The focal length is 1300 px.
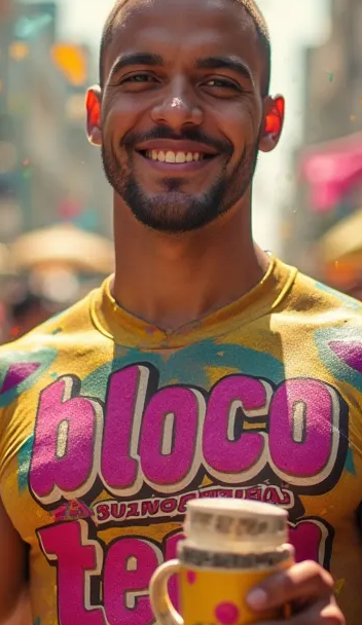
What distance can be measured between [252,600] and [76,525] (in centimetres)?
80

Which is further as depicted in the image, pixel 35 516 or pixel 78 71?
pixel 78 71

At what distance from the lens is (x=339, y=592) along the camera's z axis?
2233 mm

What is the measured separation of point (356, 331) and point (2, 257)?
115 feet

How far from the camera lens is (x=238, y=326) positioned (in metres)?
2.49

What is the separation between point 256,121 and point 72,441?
0.72 m

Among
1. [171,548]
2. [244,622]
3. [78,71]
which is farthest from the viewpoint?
[78,71]

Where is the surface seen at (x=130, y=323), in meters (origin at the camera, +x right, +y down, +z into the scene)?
(-0.10, 0.02, 2.58)

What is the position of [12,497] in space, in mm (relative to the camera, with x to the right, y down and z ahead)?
(-306, 336, 2371)

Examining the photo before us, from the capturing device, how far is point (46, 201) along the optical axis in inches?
2755

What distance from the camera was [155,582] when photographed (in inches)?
68.2

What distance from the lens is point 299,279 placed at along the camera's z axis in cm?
261

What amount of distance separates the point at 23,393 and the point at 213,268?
1.45ft

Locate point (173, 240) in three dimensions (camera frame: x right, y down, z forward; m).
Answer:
(-0.01, -0.14, 2.52)

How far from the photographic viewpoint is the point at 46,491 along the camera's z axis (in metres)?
2.33

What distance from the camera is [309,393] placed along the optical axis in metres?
2.30

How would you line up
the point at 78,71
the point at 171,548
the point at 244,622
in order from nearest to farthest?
the point at 244,622 < the point at 171,548 < the point at 78,71

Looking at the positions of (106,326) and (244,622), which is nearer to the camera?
(244,622)

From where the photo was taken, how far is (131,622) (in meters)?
2.28

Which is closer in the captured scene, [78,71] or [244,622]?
[244,622]

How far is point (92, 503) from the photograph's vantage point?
7.60ft

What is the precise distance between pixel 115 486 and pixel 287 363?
38 cm

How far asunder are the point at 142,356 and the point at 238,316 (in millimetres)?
201
